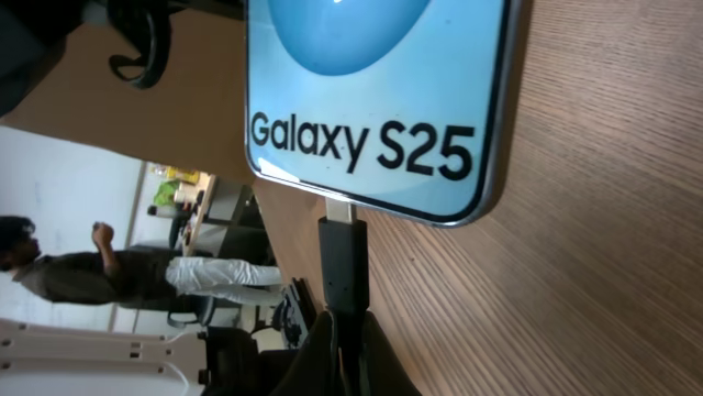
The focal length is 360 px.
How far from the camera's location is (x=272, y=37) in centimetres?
8.4

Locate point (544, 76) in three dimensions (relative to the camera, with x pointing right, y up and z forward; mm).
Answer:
(152, 93, 274)

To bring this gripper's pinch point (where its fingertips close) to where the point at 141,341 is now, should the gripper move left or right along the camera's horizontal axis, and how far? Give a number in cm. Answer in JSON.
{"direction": "left", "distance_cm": 19.8}

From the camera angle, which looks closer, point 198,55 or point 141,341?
point 141,341

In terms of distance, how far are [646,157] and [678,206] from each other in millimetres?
33

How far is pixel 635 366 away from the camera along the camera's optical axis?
0.197 meters

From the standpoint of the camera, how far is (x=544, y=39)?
0.278 m

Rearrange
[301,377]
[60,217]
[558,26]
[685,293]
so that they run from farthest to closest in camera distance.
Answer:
[60,217] → [558,26] → [685,293] → [301,377]

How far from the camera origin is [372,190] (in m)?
0.071

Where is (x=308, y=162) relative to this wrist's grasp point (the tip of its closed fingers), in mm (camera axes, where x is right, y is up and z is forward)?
(-9, 43, -12)

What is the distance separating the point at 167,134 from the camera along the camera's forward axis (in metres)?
0.771

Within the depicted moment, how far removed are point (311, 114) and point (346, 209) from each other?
0.93 inches

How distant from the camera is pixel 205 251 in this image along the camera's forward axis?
2.320 metres

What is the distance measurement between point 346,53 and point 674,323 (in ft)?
0.748

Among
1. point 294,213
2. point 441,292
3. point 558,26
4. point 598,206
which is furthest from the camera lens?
point 294,213

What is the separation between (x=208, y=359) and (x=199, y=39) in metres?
0.592

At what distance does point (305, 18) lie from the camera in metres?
0.076

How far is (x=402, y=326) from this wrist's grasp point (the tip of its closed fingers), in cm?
28.5

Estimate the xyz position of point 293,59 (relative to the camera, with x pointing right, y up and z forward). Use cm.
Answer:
(-1.2, 3.1, 8.1)

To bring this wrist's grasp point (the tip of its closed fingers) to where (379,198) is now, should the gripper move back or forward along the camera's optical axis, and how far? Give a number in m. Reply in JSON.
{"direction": "back", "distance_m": 0.024}

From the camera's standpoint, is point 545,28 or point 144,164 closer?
point 545,28

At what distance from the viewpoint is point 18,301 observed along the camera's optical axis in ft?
7.014

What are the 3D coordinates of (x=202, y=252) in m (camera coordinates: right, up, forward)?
(-0.940, -0.359, 2.295)

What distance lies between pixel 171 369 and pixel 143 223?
2308 millimetres

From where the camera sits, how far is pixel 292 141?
0.085m

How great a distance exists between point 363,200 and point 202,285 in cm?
192.7
